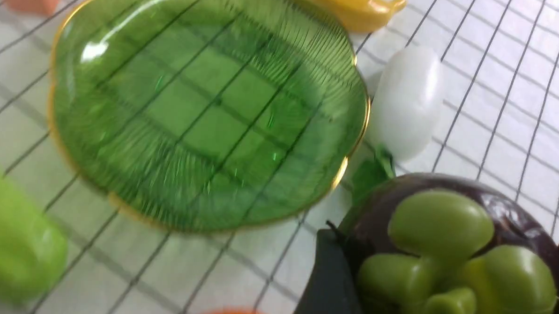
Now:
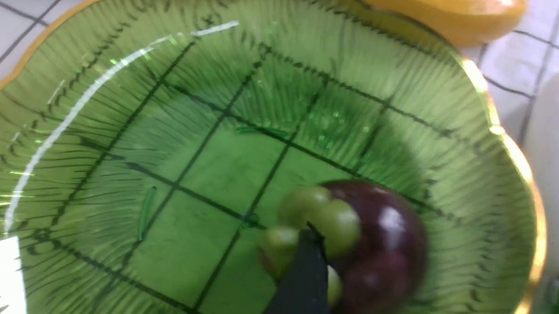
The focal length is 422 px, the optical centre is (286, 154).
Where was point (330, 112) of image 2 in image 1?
[271, 52]
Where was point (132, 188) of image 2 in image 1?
[153, 71]
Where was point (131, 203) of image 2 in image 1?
[151, 78]
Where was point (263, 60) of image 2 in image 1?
[237, 17]
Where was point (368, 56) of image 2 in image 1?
[296, 23]
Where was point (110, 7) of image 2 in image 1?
out of view
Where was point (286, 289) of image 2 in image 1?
on the gripper
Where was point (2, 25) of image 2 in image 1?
out of view
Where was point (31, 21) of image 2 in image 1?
out of view
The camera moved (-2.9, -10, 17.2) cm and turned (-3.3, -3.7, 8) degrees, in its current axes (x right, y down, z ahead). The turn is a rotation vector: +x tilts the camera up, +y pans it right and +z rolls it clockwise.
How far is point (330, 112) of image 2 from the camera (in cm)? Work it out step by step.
In image 1: (271, 52)
Lens distortion: small
Corrected for the turn = (271, 52) rotated by (3.3, 3.7, -8) degrees = (282, 27)
Disparity in y = 27 − 112 = -85 px
Pixels from centre = 27 − 154 = -127 px
Depth = (focal length × move down − pixels from centre × move ahead) / disparity = (422 × (-10) − (-127) × 17.2) / (-85) = (-4220 − (-2184.4)) / (-85) = -2035.6 / (-85) = 23.9 cm
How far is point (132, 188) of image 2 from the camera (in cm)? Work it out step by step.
In image 1: (153, 71)
Lens distortion: small
Corrected for the turn = (153, 71) rotated by (3.3, 3.7, -8) degrees = (169, 65)
Disparity in y = 65 − 188 = -123 px
Pixels from centre = 65 − 154 = -89 px
Depth = (focal length × move down − pixels from centre × move ahead) / disparity = (422 × (-10) − (-89) × 17.2) / (-123) = (-4220 − (-1530.8)) / (-123) = -2689.2 / (-123) = 21.9 cm
